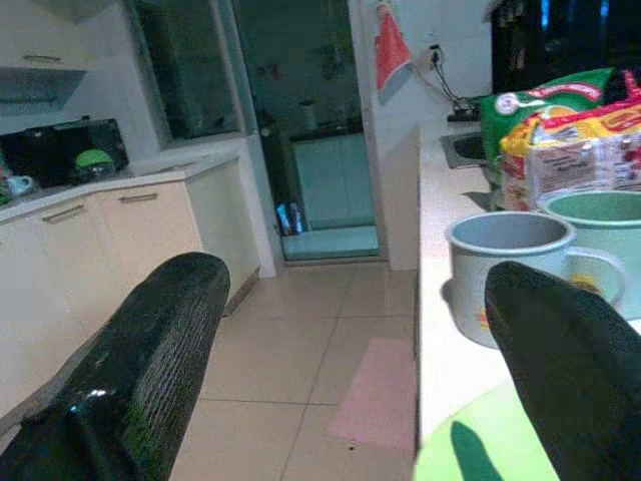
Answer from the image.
Measured from the camera, is the surface at (x=149, y=458) farther than the surface at (x=547, y=118)? Reply YES or NO. NO
nearer the camera? the surface at (x=562, y=172) or the surface at (x=590, y=380) The surface at (x=590, y=380) is the nearer one.
Straight-line distance, the surface at (x=561, y=190) to the surface at (x=162, y=329)? They're about 16.9 in apart.
I wonder if the surface at (x=561, y=190) is further away from the camera than the surface at (x=537, y=343). Reply YES or NO. YES
What distance separates the surface at (x=162, y=329) from the camera? Close to 2.6 in.
